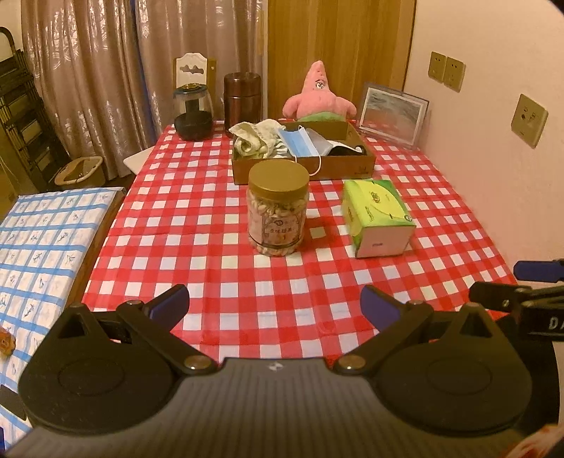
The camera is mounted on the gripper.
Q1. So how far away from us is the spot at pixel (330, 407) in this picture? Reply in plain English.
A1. Roughly 0.044 meters from the viewpoint.

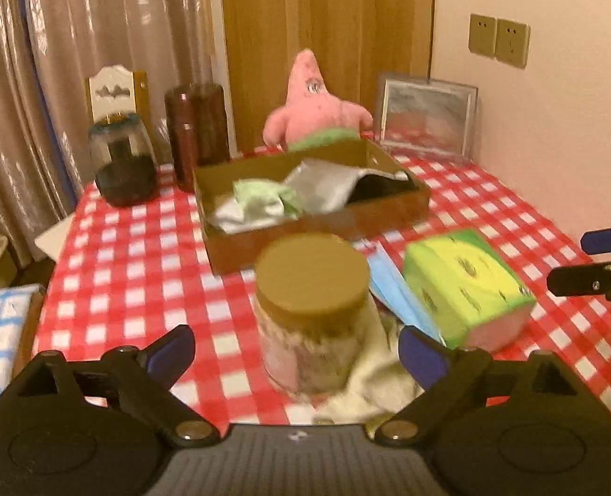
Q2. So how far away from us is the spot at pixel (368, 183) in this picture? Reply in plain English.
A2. Roughly 0.500 meters from the viewpoint.

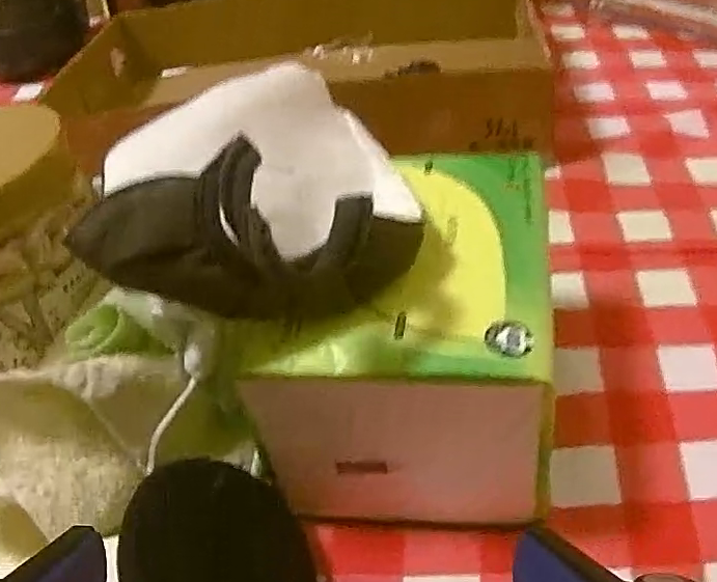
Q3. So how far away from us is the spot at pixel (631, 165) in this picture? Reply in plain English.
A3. Roughly 0.438 meters from the viewpoint.

